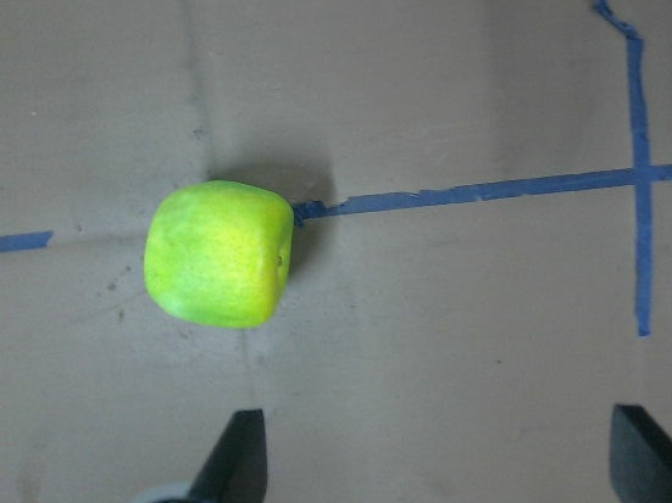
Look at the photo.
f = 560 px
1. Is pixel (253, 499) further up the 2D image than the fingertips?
No.
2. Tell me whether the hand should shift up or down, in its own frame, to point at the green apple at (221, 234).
Up.
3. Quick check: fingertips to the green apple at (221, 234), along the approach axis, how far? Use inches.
4.6 in.
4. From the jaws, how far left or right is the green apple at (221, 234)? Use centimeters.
9.5 cm left.
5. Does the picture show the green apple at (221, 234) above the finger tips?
Yes.
